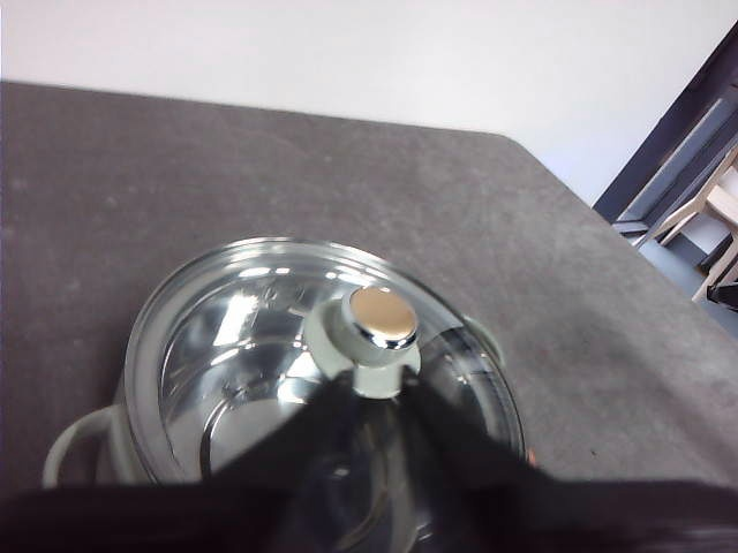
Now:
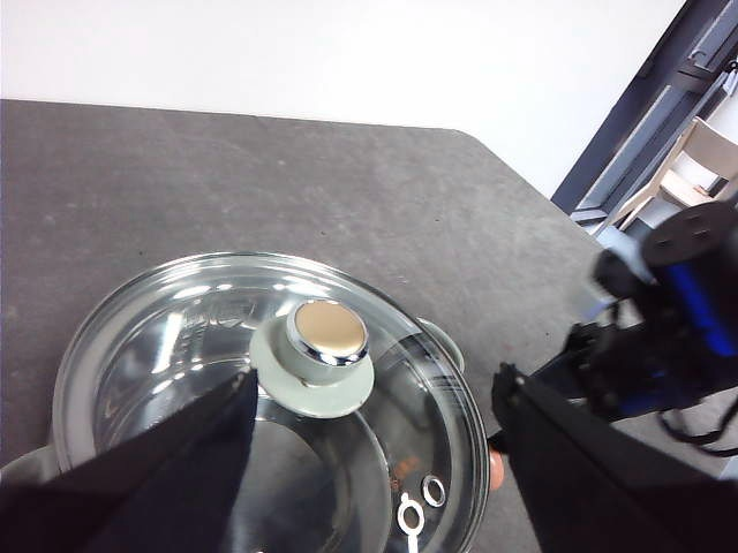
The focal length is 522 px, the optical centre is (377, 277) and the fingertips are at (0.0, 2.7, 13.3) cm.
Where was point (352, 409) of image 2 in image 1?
[398, 392]
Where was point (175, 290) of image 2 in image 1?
[237, 270]
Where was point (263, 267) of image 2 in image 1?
[317, 256]
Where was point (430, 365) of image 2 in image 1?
[470, 360]
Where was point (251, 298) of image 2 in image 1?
[302, 286]
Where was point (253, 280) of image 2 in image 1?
[307, 267]
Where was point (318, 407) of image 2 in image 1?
[368, 387]
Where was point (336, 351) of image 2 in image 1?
[387, 335]
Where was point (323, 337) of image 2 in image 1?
[377, 321]
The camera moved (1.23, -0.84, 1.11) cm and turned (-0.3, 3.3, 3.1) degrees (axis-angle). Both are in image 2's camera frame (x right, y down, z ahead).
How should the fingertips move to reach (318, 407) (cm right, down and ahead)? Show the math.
Same point in image 1: (368, 387)
Lens distortion: small
Without the rotation = (368, 387) rotated by (0.3, -3.3, -3.1) degrees = (344, 386)
Shift in x = 344 − 318 = 26 px
Pixels from centre = 344 − 377 = -33 px
Depth = (focal length × move right − pixels from centre × move ahead) / shift = (522 × 1.23 − (-33) × 1.11) / 26 = (642.06 − (-36.63)) / 26 = 678.69 / 26 = 26.1 cm
Right of the camera = (x − centre x) × depth / focal length = (318 − 377) × 26.1 / 522 = -3.0 cm
Down from the camera = (y − centre y) × depth / focal length = (407 − 277) × 26.1 / 522 = 6.5 cm
Offset = (right, down, depth) − fingertips = (-3.0, 6.5, 26.1) − (0.0, 2.7, 13.3) = (-3.0, 3.8, 12.8) cm
Between the fingers? no
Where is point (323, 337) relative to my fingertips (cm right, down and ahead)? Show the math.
Same point in image 1: (377, 321)
Lens distortion: small
Without the rotation = (377, 321) rotated by (0.3, -3.3, -3.1) degrees = (349, 319)
Shift in x = 349 − 323 = 26 px
Pixels from centre = 349 − 377 = -28 px
Depth = (focal length × move right − pixels from centre × move ahead) / shift = (522 × 1.23 − (-28) × 1.11) / 26 = (642.06 − (-31.08)) / 26 = 673.14 / 26 = 25.9 cm
Right of the camera = (x − centre x) × depth / focal length = (323 − 377) × 25.9 / 522 = -2.7 cm
Down from the camera = (y − centre y) × depth / focal length = (337 − 277) × 25.9 / 522 = 3.0 cm
Offset = (right, down, depth) − fingertips = (-2.7, 3.0, 25.9) − (0.0, 2.7, 13.3) = (-2.7, 0.3, 12.6) cm
Between the fingers? no
